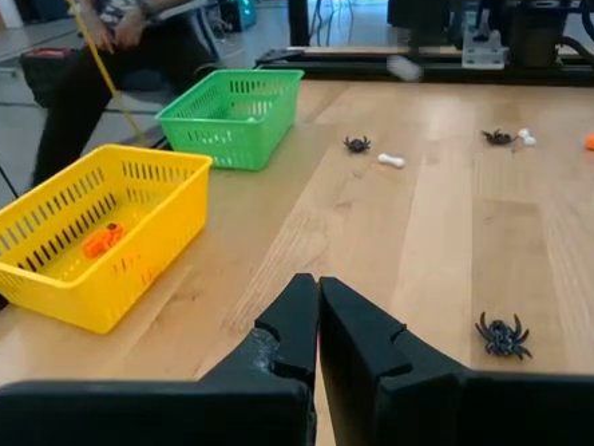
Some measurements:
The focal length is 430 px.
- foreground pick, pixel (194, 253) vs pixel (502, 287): Pixel (502, 287).
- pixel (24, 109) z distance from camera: 310.8 cm.
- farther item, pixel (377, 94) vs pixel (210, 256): Pixel (377, 94).
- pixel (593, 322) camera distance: 25.0 cm.
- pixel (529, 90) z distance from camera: 53.5 cm.
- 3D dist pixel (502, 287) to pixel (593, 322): 4.9 cm.
